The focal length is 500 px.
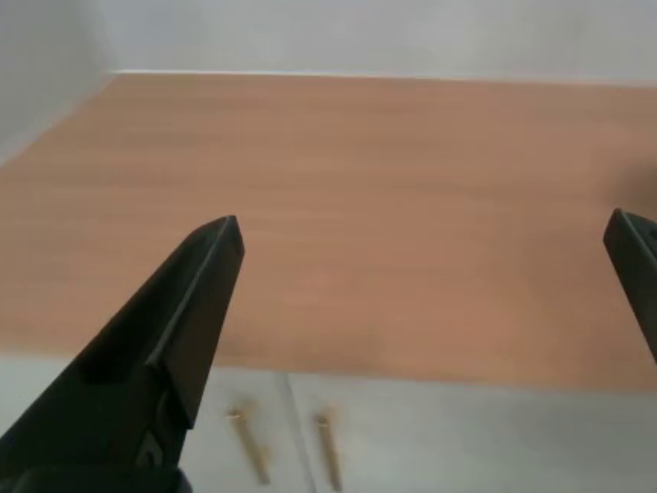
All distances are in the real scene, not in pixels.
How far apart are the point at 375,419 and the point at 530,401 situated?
14.0cm

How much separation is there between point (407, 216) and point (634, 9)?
0.546 metres

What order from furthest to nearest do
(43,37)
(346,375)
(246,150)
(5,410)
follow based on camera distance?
(43,37) → (246,150) → (5,410) → (346,375)

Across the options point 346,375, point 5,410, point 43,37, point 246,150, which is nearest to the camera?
point 346,375

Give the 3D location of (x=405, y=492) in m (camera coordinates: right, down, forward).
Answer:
(0.095, 0.298, 0.583)

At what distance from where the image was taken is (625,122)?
62.8cm

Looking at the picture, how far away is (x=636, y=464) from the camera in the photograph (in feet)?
1.596

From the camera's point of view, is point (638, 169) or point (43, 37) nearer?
point (638, 169)

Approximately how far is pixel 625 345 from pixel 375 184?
1.018 ft

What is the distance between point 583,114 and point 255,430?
0.588 meters

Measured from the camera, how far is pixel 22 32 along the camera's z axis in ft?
2.533

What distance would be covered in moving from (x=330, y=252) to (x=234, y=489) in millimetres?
328

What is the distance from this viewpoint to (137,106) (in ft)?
2.535

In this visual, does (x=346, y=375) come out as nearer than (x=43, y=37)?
Yes

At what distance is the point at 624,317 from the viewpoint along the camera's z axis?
38.4cm

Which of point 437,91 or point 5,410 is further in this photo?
point 437,91

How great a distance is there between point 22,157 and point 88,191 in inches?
5.89

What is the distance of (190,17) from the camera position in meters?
0.812

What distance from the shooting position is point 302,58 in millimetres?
831

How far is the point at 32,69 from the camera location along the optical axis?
2.590 feet

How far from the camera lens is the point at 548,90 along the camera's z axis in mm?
718

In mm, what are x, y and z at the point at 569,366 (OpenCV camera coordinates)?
(188, 93, 360)

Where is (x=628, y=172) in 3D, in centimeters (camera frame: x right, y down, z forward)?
(35.7, -8.9, 54.0)
